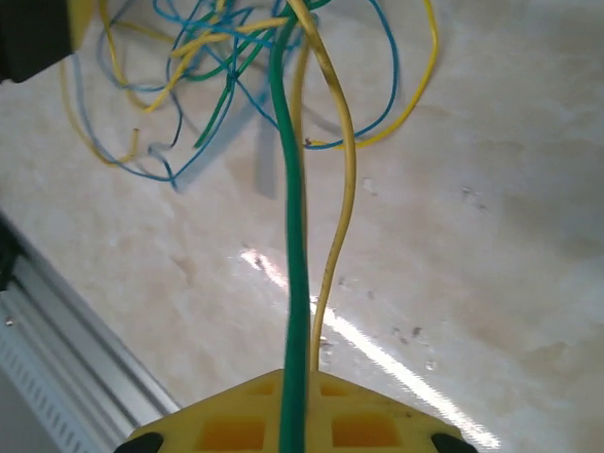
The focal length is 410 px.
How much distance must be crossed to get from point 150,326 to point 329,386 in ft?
0.785

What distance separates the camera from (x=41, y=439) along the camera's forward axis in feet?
1.157

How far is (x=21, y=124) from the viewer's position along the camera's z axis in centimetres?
36.2

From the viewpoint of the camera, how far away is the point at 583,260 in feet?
0.557

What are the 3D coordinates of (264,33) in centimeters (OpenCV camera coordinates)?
(-2.2, -11.4, 24.1)

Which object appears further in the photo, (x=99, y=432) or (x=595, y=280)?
(x=99, y=432)

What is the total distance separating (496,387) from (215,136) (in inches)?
8.30

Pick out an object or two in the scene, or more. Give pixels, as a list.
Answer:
- green cable (294,244)

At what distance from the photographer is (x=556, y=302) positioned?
0.174m

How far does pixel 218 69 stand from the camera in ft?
0.847

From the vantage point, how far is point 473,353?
0.620 feet

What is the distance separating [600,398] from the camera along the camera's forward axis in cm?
16.7

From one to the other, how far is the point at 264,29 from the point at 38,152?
0.241m

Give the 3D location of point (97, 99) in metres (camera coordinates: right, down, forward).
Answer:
(-0.160, -0.099, 0.313)

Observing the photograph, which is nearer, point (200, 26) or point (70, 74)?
point (200, 26)

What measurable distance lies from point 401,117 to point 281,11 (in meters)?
0.096

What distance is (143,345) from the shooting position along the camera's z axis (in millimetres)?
290

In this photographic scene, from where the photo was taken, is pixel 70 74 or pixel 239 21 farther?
pixel 70 74
